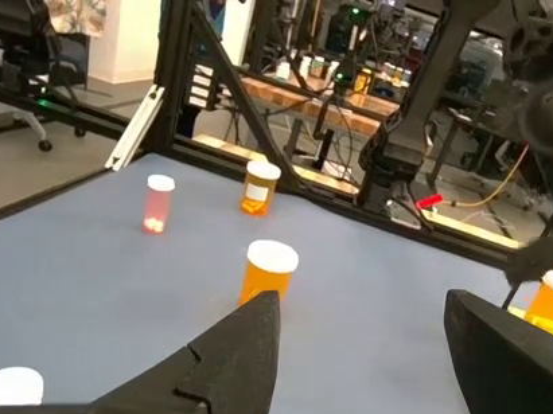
In image space from the wrist cam, does the gripper go up or down toward the white cap at <14, 385>?
A: down
B: up
A
The gripper must shift which way to line up with the white cap at <14, 385>, left or right?
A: right
B: left
B
Given the gripper's current pointing direction, how far ahead of the fingertips is the white cap at <14, 385>?
A: 2.0 cm
B: 7.3 cm
C: 3.8 cm
B
